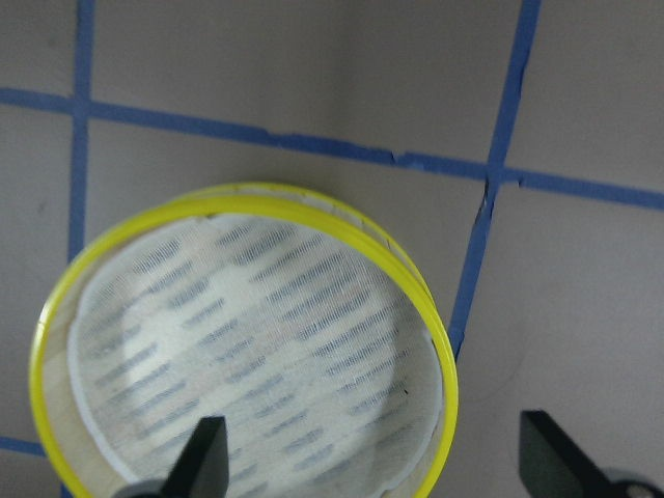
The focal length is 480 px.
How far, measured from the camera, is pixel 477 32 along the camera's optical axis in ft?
0.824

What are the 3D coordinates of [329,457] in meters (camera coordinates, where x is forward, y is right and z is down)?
(0.291, -0.005, 0.128)

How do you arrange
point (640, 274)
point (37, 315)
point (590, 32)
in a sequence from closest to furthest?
point (590, 32) < point (640, 274) < point (37, 315)

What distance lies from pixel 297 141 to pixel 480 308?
0.146 meters

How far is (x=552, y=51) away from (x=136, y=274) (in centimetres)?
25.1

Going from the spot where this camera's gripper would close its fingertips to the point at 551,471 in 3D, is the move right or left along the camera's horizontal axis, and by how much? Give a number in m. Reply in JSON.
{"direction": "right", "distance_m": 0.045}

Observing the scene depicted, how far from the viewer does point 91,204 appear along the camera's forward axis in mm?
288

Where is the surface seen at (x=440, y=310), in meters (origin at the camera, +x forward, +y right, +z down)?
(0.290, 0.062, 0.039)

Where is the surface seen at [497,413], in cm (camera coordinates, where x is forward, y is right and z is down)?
(30.4, 10.1, 10.6)

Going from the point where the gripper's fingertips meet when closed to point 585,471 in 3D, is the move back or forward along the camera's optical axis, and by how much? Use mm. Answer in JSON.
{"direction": "back", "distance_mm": 48}

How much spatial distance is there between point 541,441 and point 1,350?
334 millimetres

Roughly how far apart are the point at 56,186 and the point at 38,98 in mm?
51

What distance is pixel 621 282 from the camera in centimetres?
27.8

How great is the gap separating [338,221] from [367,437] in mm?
138

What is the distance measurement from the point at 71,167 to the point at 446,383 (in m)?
0.246

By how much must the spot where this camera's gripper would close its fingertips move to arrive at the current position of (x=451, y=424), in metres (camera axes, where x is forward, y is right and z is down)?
(0.085, 0.047, 0.031)

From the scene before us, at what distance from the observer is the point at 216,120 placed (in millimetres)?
271

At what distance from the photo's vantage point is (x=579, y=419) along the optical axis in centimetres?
30.1

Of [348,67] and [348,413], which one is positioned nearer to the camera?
[348,67]

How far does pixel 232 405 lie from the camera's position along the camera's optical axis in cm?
28.7

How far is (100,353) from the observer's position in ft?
0.907

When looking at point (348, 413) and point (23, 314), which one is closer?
point (348, 413)

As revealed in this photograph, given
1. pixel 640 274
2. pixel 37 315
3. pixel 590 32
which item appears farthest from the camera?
pixel 37 315

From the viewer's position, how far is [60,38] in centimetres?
26.6

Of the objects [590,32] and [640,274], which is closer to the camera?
[590,32]

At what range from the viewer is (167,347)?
27.9cm

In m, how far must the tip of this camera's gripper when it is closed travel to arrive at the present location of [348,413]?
0.131
